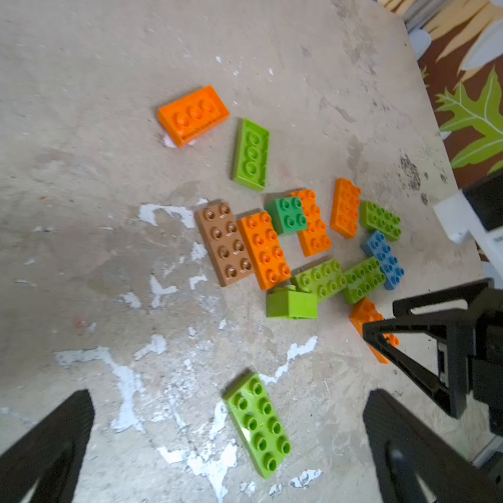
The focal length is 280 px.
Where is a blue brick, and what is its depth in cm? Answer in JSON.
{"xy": [377, 248], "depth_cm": 34.1}
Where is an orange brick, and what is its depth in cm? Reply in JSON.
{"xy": [198, 112], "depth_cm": 25.3}
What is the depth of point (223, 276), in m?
0.231
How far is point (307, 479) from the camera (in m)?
0.237
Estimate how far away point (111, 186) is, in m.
0.211
